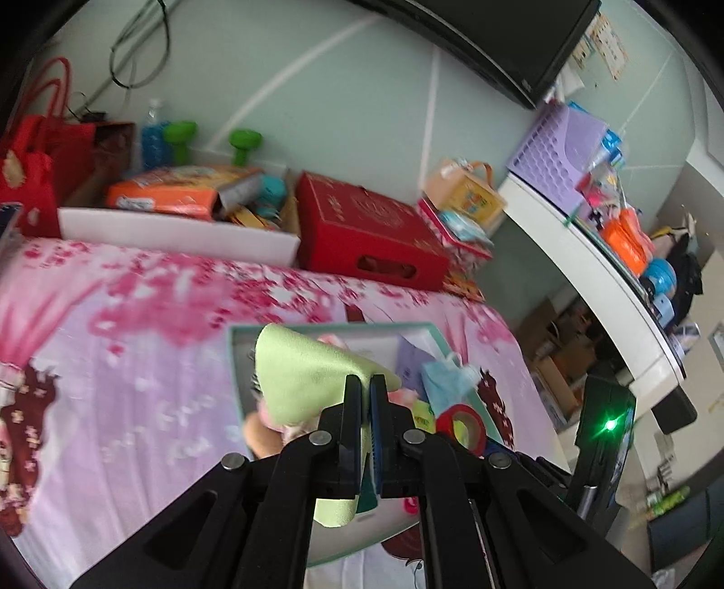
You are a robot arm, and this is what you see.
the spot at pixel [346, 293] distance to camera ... 41.5 cm.
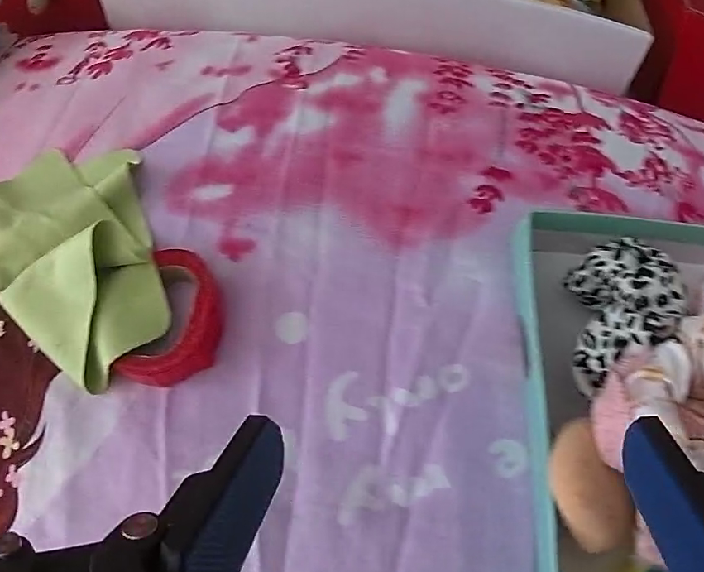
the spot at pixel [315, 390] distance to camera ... 20.0 cm.
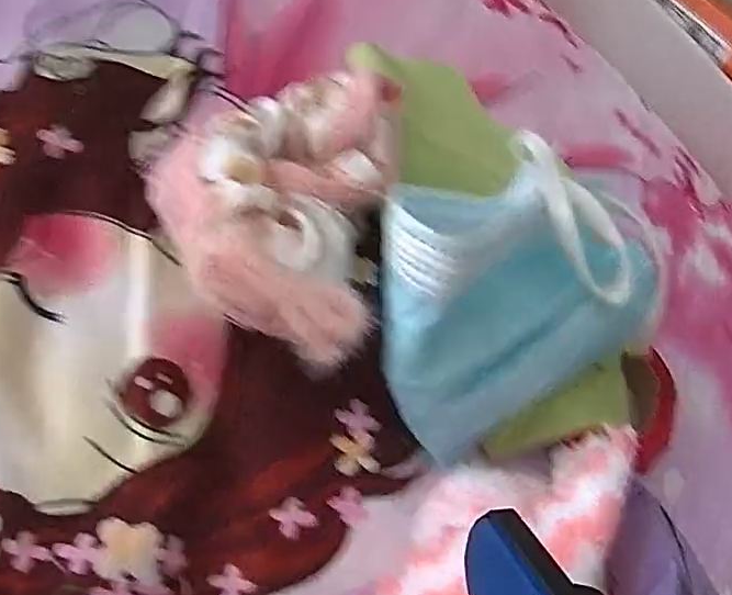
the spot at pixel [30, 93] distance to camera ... 17.3 cm.
